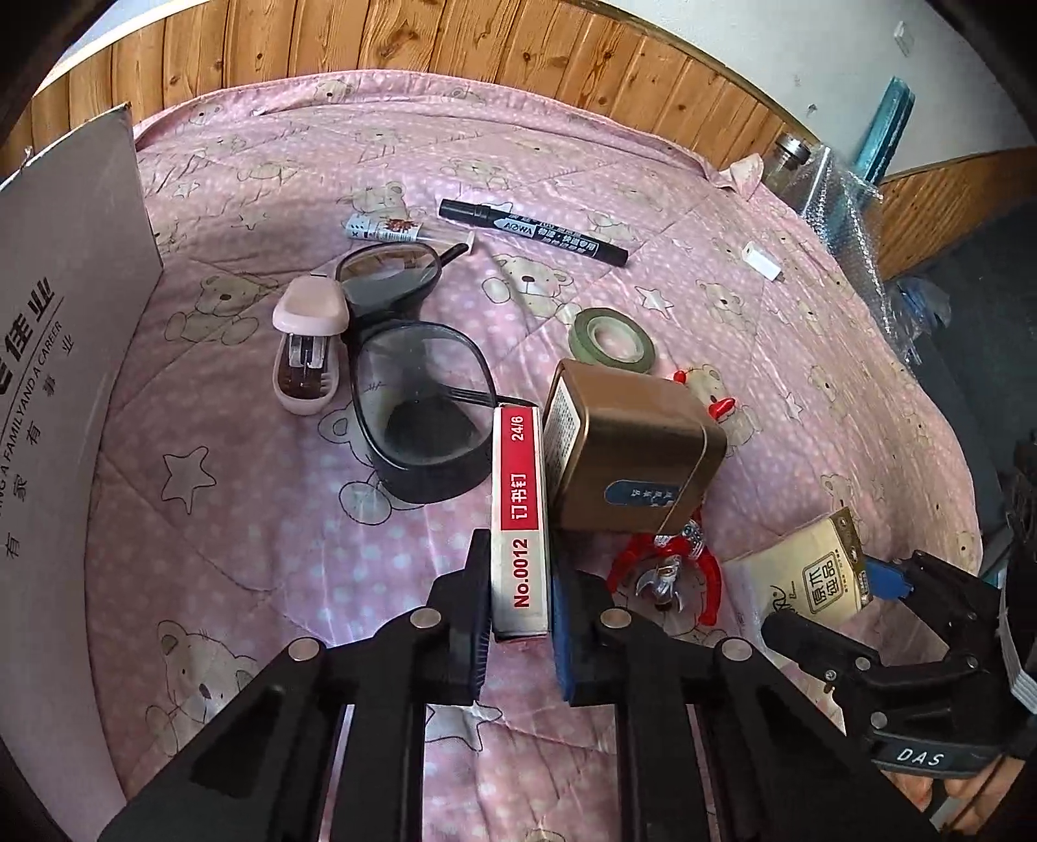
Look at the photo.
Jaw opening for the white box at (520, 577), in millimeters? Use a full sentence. Edge to edge, the white box at (520, 577) spans 14 millimeters.
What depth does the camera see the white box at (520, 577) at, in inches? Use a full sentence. The white box at (520, 577) appears at a camera distance of 3.7 inches.
